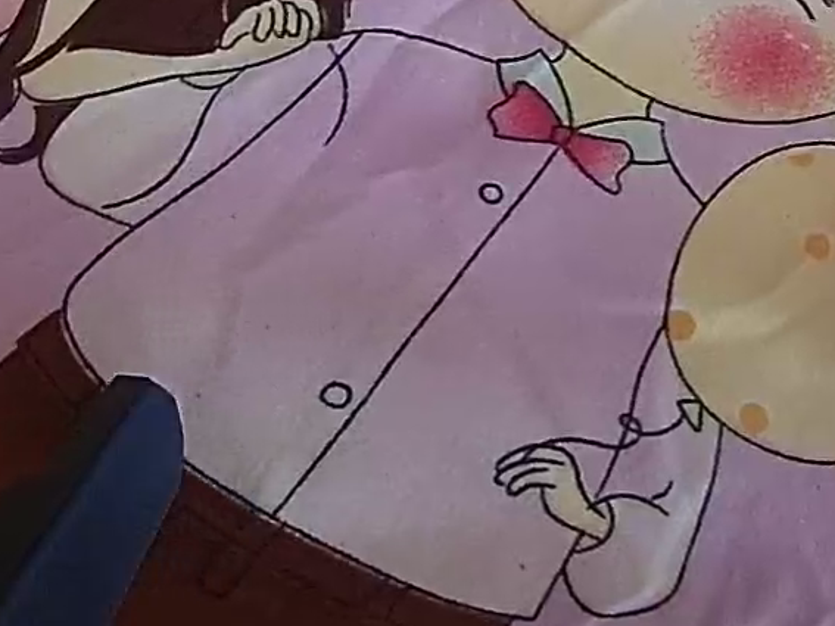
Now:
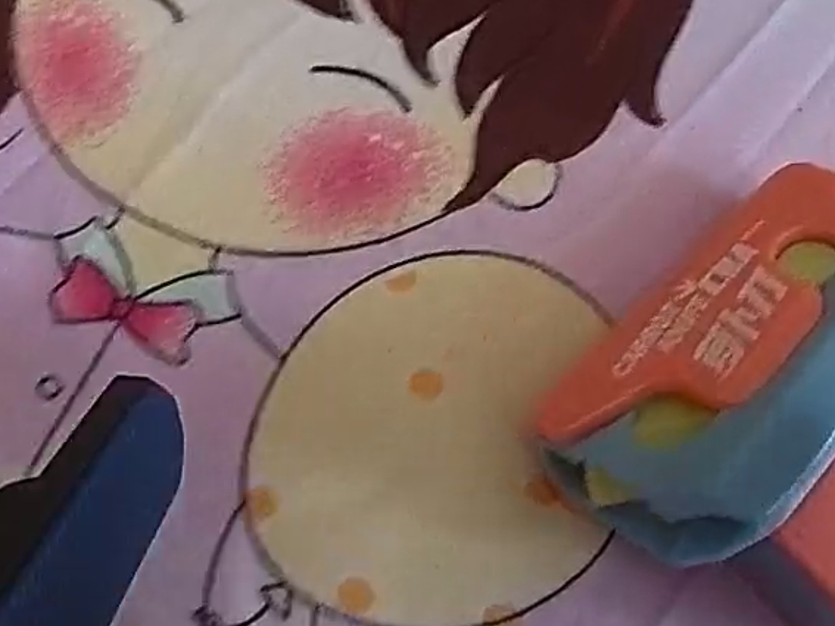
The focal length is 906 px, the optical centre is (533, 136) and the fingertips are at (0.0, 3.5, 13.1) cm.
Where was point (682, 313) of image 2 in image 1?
out of view
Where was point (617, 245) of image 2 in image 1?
out of view
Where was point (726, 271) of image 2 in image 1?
out of view
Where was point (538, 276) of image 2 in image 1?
out of view
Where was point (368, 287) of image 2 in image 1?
[775, 159]
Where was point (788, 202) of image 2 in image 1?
out of view
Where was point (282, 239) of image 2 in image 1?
[707, 103]
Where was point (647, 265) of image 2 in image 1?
out of view
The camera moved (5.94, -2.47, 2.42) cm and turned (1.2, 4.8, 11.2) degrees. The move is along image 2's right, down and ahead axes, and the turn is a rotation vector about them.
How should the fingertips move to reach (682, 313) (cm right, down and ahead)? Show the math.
Match in image 1: out of view, so can't triangulate
Estimated depth ≈ 13.6 cm
Right of the camera = (x - centre x) × depth / focal length = (682 - 533) × 13.6 / 906 = 2.2 cm
Down from the camera = (y - centre y) × depth / focal length = (313 - 136) × 13.6 / 906 = 2.7 cm
From the fingertips = (right, down, depth) - fingertips = (2.2, 2.7, 13.6) - (0.0, 3.5, 13.1) = (2.2, -0.8, 0.5) cm
If I closed now, would that point be between the fingertips? maybe
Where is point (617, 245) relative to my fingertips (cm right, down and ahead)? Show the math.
Match in image 1: out of view, so can't triangulate
Estimated depth ≈ 15.8 cm
Right of the camera = (x - centre x) × depth / focal length = (617 - 533) × 15.8 / 906 = 1.5 cm
Down from the camera = (y - centre y) × depth / focal length = (245 - 136) × 15.8 / 906 = 1.9 cm
From the fingertips = (right, down, depth) - fingertips = (1.5, 1.9, 15.8) - (0.0, 3.5, 13.1) = (1.5, -1.6, 2.7) cm
If I closed now, would that point be between the fingertips? no
